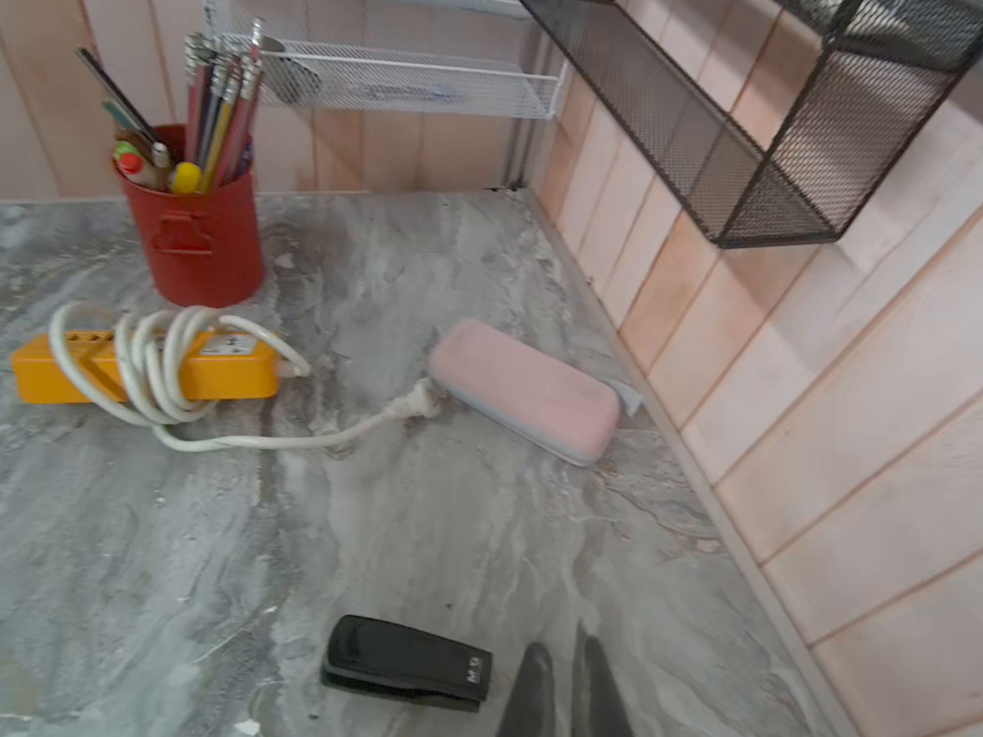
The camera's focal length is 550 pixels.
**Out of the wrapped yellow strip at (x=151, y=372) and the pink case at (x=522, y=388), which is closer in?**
wrapped yellow strip

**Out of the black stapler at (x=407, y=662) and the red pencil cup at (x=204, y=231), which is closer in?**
black stapler

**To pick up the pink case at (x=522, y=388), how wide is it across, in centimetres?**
7.2

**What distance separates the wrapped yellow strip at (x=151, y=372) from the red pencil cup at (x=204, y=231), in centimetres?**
12.2

